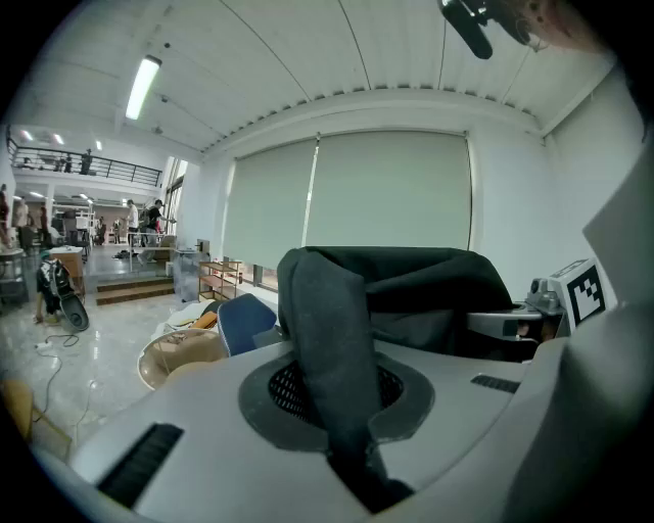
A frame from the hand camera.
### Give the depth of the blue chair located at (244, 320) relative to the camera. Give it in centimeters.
Approx. 75.9cm.

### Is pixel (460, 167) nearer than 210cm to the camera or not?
Yes.

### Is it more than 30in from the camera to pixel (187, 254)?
Yes.

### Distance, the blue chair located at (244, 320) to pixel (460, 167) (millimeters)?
Approx. 2244mm.

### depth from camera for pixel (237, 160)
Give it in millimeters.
Approx. 2391mm.

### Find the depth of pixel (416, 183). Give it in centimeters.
Approx. 132.8cm.

